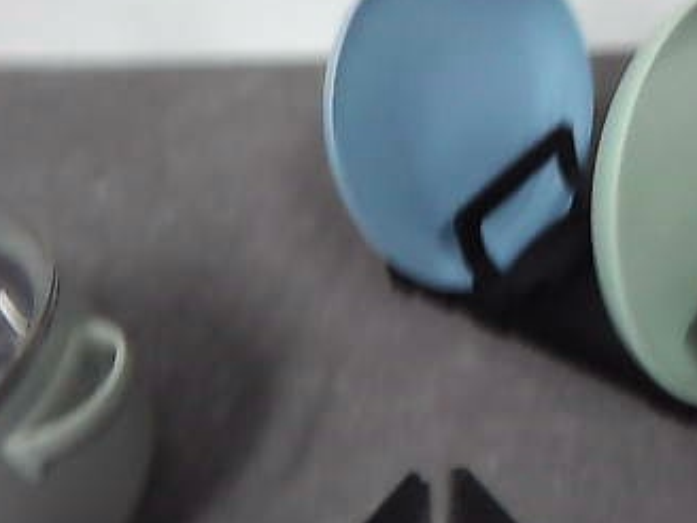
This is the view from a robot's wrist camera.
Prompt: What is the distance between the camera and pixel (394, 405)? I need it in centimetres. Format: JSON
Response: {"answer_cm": 53.2}

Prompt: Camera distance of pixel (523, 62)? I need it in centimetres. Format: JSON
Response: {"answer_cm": 57.6}

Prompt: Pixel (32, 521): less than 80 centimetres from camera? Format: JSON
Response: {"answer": true}

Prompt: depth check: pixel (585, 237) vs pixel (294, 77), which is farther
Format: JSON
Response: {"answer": "pixel (294, 77)"}

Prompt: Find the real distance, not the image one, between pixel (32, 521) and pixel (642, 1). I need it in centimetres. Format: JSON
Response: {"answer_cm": 56.4}

